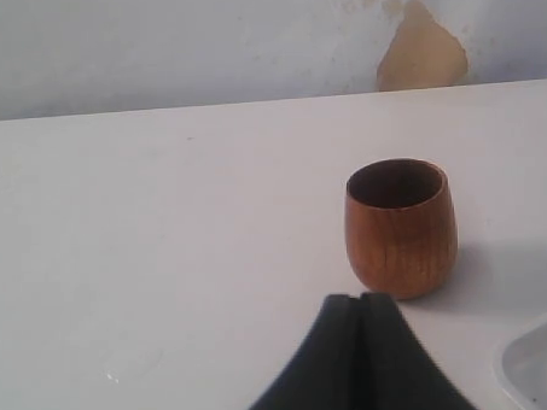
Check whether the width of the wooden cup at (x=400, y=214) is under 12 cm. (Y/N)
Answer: Y
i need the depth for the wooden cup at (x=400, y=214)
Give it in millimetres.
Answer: 356 mm
